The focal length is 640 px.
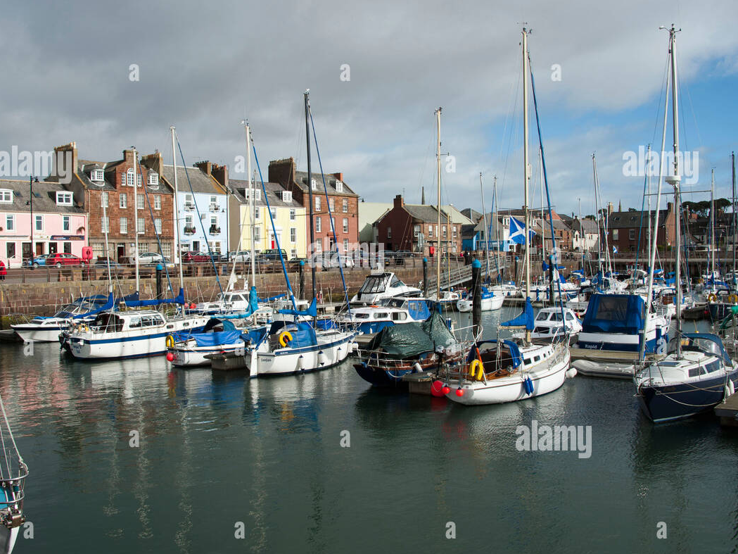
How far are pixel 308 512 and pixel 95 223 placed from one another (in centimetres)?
5273

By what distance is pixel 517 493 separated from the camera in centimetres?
1551

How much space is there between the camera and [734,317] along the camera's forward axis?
33.2 m

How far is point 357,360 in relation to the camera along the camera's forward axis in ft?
107

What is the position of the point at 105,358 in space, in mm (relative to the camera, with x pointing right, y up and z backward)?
(-13763, -4255, -33047)

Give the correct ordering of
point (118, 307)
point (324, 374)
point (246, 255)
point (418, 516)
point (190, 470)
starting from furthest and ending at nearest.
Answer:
point (246, 255) > point (118, 307) > point (324, 374) > point (190, 470) > point (418, 516)

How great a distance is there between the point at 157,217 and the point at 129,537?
54.6 m

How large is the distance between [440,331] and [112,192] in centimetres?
4400

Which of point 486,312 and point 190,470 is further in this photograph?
point 486,312

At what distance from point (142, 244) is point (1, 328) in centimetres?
2310

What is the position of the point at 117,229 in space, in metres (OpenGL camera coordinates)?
(-24.52, 4.66, -61.94)

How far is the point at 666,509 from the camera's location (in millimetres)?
14694

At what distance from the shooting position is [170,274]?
2025 inches

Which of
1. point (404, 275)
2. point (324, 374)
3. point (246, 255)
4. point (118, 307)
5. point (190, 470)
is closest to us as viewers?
point (190, 470)

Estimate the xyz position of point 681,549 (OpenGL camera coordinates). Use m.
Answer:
(6.21, -5.42, -12.94)

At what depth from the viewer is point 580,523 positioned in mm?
13935

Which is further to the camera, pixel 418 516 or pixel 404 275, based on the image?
pixel 404 275

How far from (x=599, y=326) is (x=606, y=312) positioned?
0.72 m

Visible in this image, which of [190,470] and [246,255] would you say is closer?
[190,470]

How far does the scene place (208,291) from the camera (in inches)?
2061

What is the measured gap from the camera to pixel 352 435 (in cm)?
2028

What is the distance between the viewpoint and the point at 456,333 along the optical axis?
41134 mm

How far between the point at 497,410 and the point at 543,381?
2586mm
